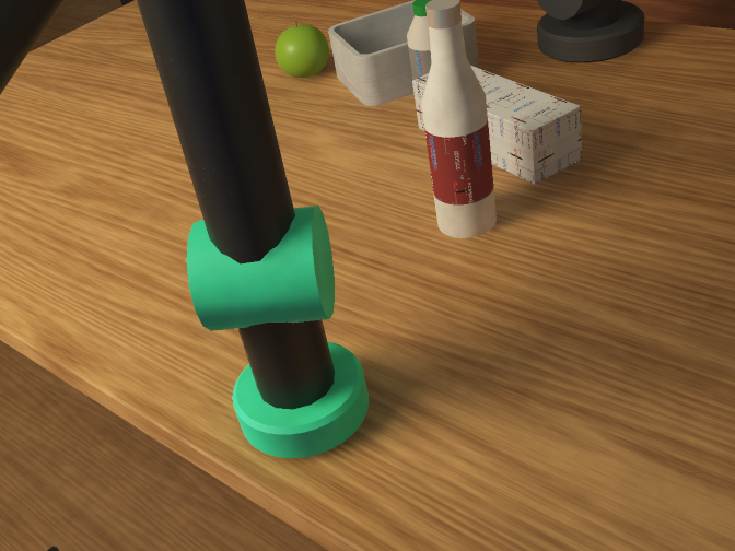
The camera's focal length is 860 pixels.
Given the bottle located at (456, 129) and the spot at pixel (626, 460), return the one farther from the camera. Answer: the bottle located at (456, 129)
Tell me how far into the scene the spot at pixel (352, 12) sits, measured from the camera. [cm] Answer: 144.6 cm
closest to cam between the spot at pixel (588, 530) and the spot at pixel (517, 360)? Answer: the spot at pixel (588, 530)
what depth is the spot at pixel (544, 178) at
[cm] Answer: 93.5 cm
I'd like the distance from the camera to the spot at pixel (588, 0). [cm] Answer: 109.3 cm
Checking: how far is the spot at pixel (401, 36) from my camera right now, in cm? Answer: 125.7 cm
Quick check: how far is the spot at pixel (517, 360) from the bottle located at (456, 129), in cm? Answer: 22.3 cm
